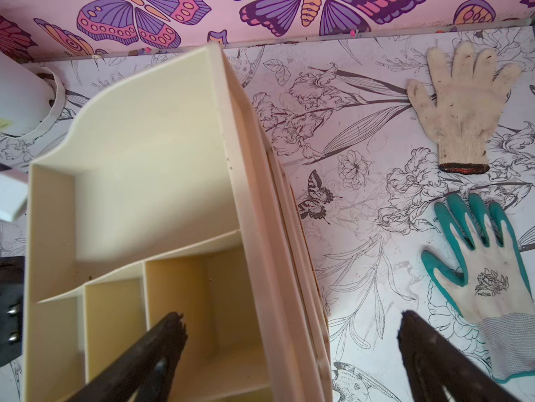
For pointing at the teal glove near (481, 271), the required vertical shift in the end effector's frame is down.
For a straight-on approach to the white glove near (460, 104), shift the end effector 27.5cm to the right and 4.9cm up.
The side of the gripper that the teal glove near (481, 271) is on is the right.
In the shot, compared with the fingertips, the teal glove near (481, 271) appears higher.
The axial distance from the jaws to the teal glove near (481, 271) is 17.2cm.
